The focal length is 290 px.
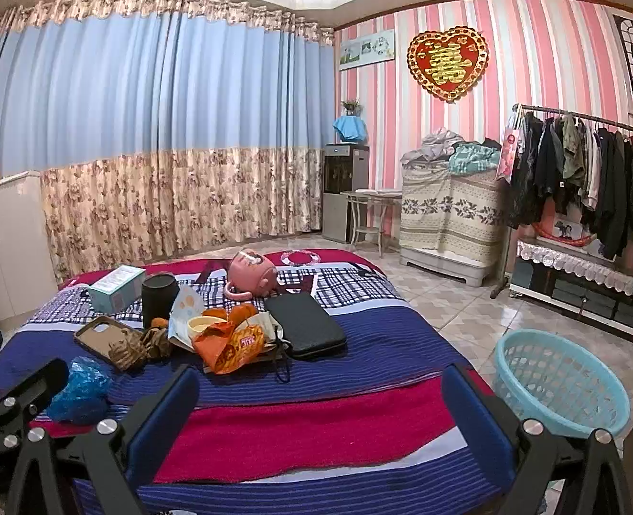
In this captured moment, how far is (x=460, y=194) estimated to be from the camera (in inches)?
72.89

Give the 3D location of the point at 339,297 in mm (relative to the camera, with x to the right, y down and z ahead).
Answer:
(40, 69, 512)

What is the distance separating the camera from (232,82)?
2.341 metres

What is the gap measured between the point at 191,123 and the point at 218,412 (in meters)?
2.565

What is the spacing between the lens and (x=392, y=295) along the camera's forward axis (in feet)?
1.679

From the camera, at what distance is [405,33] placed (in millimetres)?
2248

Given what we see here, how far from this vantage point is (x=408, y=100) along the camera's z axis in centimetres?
246.8

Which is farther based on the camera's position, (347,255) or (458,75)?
(458,75)

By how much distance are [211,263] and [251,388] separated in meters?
0.386

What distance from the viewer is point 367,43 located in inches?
102.35

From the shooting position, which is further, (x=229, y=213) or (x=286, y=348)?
(x=229, y=213)

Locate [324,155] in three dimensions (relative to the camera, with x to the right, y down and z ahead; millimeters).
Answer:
(83, -1132, 3125)

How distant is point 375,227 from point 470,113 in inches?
57.75

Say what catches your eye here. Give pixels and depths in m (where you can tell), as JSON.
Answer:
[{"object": "clothes rack", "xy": [605, 166]}, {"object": "light blue basket", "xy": [562, 381], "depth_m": 0.344}]

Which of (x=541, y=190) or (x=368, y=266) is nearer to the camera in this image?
(x=368, y=266)

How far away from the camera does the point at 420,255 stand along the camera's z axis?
7.197ft

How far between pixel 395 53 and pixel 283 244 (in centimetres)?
231.3

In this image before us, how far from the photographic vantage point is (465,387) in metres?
0.084
